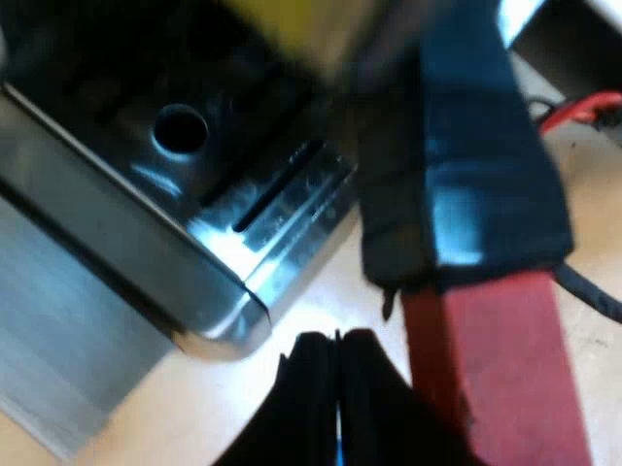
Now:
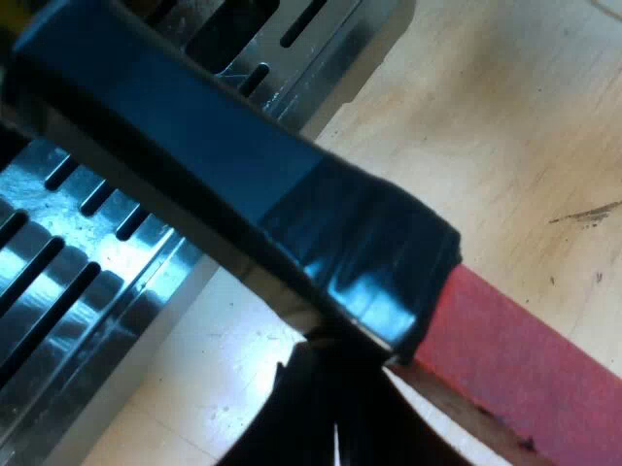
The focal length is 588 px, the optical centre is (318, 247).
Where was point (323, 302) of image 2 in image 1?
moved
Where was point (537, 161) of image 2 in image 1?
out of view
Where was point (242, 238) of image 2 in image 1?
moved
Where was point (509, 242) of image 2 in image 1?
out of view
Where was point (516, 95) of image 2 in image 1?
out of view
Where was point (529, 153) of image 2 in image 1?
out of view
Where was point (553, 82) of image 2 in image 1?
out of view
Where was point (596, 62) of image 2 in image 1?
out of view
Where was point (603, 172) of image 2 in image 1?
out of view
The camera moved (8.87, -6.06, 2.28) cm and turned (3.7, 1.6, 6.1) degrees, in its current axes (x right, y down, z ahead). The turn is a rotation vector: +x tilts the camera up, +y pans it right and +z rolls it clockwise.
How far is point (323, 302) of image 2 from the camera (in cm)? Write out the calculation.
In image 1: it moved, so can't triangulate
Depth ~ 9.7 cm
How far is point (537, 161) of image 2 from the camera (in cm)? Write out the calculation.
In image 1: out of view, so can't triangulate
Depth ~ 36.6 cm
